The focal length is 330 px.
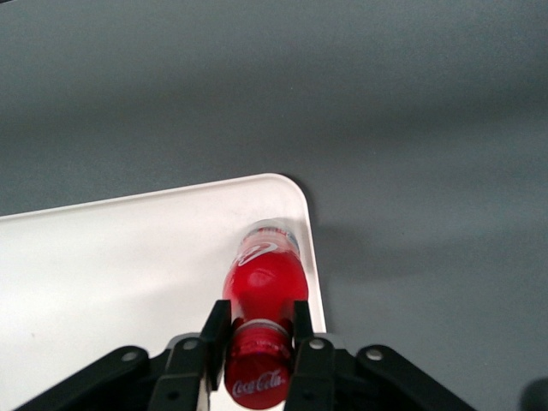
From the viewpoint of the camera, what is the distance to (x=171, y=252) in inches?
12.55

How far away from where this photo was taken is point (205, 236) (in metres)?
0.315

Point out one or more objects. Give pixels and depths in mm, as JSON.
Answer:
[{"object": "tray", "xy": [128, 257], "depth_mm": 322}, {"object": "coke bottle", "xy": [264, 287], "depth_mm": 168}]

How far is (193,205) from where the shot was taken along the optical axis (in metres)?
0.312

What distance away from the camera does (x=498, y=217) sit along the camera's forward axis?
297mm

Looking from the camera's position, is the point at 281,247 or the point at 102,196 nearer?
the point at 281,247

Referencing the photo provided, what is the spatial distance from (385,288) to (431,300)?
0.148ft

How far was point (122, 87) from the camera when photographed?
0.306 metres

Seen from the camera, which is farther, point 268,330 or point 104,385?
point 268,330

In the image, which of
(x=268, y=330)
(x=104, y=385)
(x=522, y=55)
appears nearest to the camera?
(x=104, y=385)

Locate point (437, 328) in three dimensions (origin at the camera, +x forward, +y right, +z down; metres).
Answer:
(0.312, 0.152, 0.117)

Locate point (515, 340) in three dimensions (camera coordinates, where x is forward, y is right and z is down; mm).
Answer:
(308, 225, 127)

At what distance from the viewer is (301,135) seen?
0.300 m

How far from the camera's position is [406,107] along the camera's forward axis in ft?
0.958

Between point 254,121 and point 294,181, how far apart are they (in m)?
0.066

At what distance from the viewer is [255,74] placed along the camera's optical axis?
0.975 ft

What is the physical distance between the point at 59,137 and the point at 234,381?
0.302 m

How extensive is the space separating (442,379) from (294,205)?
0.732ft
